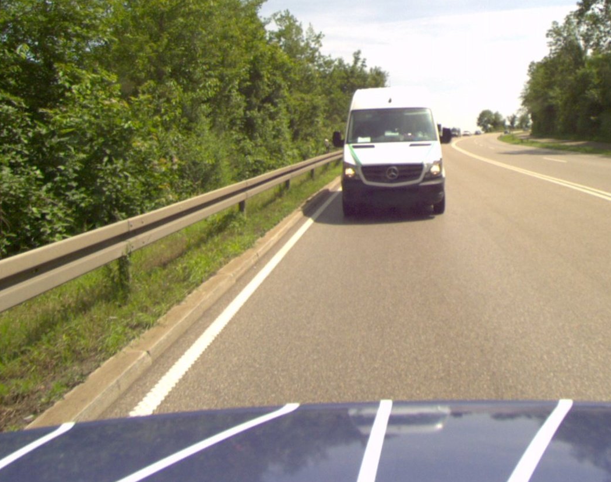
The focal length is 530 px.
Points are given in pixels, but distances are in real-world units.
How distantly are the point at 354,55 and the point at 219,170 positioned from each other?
4492 cm

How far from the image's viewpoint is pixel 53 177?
814cm

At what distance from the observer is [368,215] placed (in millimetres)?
10811

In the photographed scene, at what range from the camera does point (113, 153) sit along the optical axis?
857cm

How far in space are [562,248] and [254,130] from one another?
13292 mm

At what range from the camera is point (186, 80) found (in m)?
14.5

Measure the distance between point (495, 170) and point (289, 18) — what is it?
21686 mm

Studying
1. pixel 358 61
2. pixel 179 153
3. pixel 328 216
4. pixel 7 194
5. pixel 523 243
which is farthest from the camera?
pixel 358 61

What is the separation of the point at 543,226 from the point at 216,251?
5.29 m

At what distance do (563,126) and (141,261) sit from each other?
72.2 meters

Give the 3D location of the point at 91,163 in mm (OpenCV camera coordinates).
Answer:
(-3105, -1211, 8440)

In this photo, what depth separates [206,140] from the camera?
13557 mm

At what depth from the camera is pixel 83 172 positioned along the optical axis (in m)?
8.53

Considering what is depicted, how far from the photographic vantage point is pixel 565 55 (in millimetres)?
59004

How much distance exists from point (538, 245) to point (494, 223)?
186cm

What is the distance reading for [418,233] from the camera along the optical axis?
8650 millimetres

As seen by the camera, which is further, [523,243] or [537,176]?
[537,176]

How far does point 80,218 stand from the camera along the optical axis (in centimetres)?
841

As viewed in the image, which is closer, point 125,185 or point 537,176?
point 125,185

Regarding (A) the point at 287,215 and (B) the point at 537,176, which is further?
(B) the point at 537,176

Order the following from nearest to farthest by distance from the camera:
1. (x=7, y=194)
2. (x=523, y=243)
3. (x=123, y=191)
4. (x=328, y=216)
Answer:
(x=7, y=194) < (x=523, y=243) < (x=123, y=191) < (x=328, y=216)

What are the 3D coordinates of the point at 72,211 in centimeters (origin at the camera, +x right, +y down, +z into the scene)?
(-320, -50, 815)

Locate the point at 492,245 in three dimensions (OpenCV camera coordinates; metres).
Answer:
(2.72, 0.09, 7.46)
